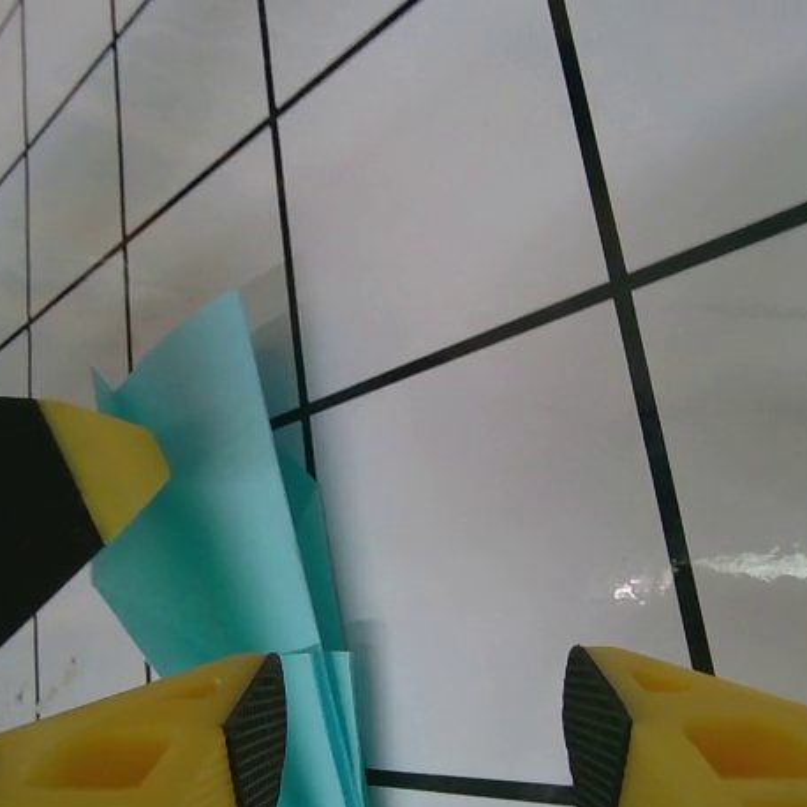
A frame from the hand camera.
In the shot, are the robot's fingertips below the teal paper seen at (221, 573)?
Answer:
Yes.
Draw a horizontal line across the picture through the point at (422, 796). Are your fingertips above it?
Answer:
Yes.
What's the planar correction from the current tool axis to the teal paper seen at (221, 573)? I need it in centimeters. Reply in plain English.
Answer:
In the gripper's own frame, pointing the fingers straight at the teal paper seen at (221, 573) calls for a shift of 5.8 cm to the left and 5.6 cm down.
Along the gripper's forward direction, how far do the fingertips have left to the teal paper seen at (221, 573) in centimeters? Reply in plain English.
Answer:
The approach-axis offset between the TCP and the teal paper seen at (221, 573) is 9.5 cm.
